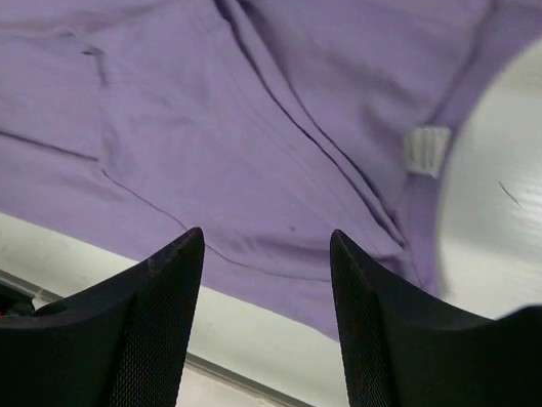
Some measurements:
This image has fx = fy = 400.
Farther one, pixel (415, 157) or pixel (342, 375)? pixel (342, 375)
Give me the range from the camera to pixel (382, 377). I need it in m. Number only. 0.071
At what distance from the camera does pixel (337, 227) appear in m? Number only. 0.249
